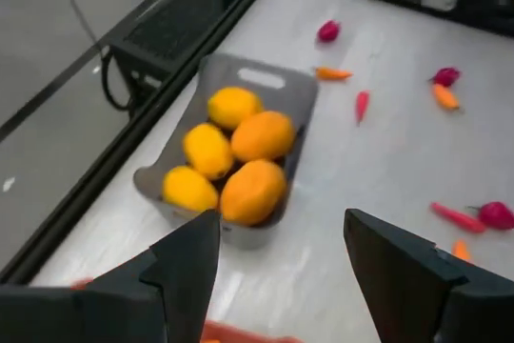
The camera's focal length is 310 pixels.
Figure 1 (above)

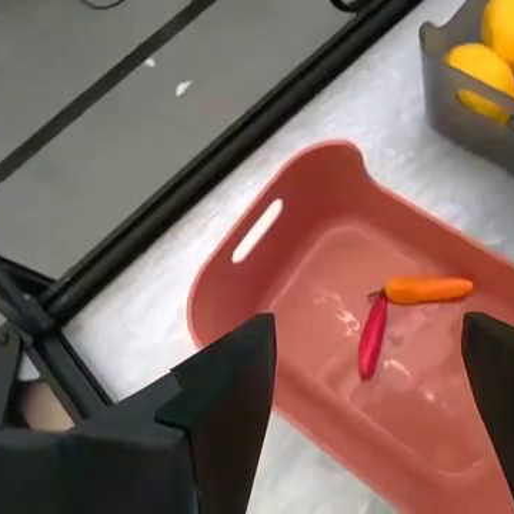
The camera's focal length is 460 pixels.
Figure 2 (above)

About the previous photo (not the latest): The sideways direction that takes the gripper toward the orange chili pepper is right.
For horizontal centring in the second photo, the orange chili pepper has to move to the left.
